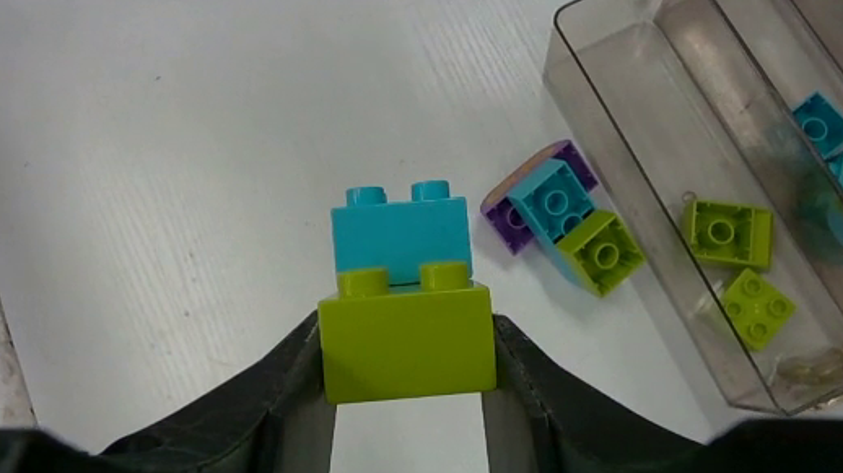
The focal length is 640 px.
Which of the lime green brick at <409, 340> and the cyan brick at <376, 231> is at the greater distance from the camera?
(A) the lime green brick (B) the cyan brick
B
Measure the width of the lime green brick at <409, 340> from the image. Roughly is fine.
2 cm
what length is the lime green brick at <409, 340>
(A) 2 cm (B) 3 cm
B
